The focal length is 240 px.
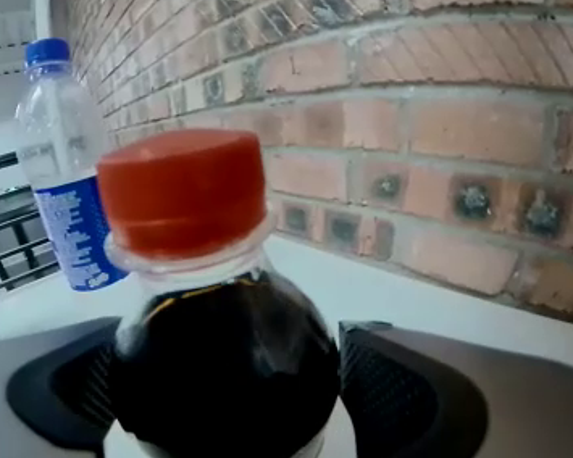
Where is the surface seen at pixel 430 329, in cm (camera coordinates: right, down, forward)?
(12.6, 8.8, 19.9)

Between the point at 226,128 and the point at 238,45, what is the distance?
121 mm

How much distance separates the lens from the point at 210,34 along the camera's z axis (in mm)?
281

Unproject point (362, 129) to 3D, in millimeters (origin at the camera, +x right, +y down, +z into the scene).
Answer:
(78, -97, 232)

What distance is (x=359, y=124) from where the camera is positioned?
0.759 feet

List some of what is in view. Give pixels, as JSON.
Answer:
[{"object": "red cap", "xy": [186, 194]}]

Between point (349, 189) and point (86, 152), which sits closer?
point (86, 152)

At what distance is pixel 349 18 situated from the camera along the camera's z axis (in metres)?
0.186

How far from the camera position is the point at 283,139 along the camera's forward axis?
0.951 ft

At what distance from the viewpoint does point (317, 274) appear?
28.1cm

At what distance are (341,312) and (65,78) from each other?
287 millimetres

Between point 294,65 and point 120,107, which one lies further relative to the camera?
point 120,107

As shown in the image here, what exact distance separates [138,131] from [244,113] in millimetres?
421

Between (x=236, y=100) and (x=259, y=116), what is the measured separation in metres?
0.048

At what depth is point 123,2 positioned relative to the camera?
1.216ft

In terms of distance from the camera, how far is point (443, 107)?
18.2 centimetres

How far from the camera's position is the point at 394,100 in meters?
0.203

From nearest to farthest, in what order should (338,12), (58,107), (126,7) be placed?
(58,107) < (338,12) < (126,7)
